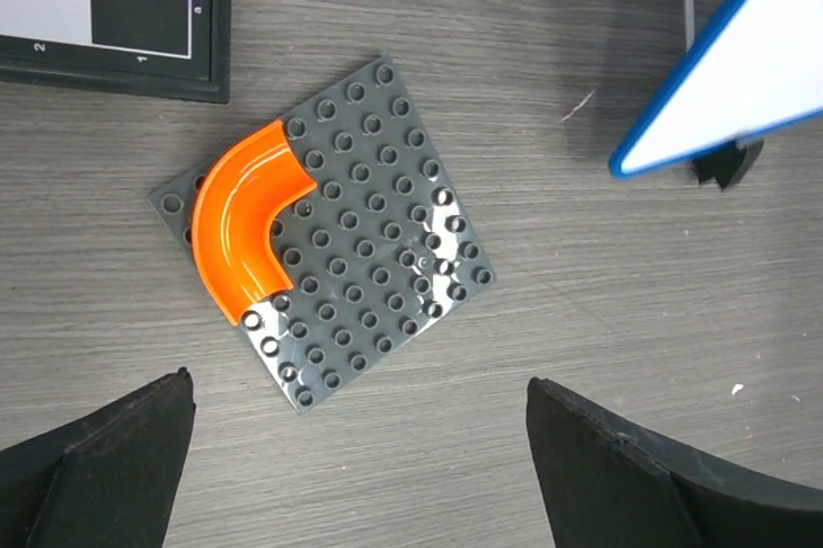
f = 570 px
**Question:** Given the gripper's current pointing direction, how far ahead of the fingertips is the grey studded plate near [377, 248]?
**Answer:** 125 mm

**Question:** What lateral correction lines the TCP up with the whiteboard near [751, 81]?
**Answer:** Right by 188 mm

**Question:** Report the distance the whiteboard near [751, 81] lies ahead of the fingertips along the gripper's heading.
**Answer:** 180 mm

